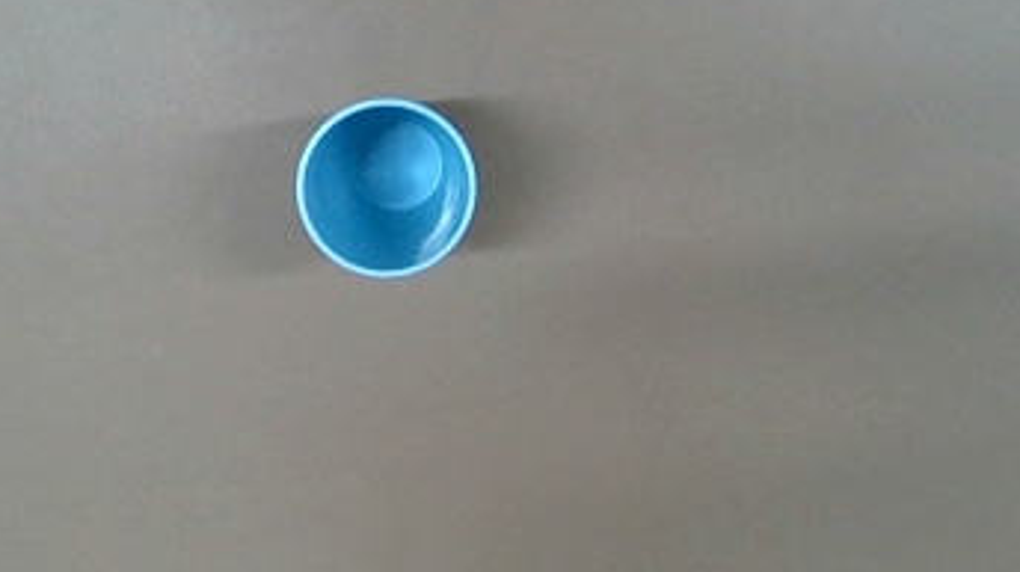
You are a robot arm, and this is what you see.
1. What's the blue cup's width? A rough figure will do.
It measures about 3 inches.
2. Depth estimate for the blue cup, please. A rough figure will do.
The depth is 23 inches.
